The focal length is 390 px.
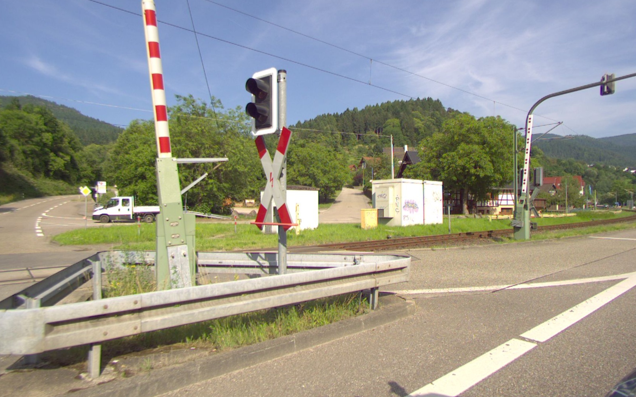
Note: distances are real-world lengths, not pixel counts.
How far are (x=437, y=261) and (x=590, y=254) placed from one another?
528 cm

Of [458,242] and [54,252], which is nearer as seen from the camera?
[54,252]

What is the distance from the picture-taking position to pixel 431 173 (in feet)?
161

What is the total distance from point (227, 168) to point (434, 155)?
2834 centimetres

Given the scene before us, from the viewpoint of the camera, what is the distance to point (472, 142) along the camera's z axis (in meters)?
45.8

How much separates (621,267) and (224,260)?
9.19 metres

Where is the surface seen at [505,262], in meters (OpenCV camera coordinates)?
(4.57, 1.50, 9.67)

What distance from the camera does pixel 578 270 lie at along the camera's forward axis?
8573 mm

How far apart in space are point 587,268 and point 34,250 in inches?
634

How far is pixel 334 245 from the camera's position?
14.4 m

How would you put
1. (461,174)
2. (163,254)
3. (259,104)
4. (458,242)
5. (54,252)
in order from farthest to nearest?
(461,174)
(458,242)
(54,252)
(163,254)
(259,104)

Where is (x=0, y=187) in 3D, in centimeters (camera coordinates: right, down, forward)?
(-5718, -200, 6925)

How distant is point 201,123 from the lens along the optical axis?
36037 mm

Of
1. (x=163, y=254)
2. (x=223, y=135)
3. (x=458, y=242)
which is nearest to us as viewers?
(x=163, y=254)

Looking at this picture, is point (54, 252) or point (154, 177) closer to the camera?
point (54, 252)

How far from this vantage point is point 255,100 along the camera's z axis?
5.00 meters

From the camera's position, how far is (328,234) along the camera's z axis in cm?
1840

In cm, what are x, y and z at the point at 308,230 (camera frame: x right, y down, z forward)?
(-49, 156, 2012)

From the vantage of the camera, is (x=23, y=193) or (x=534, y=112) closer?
(x=534, y=112)

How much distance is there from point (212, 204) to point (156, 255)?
124ft

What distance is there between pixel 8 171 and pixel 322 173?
63061 millimetres

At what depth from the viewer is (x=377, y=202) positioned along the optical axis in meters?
25.8

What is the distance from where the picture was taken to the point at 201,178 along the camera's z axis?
530 centimetres
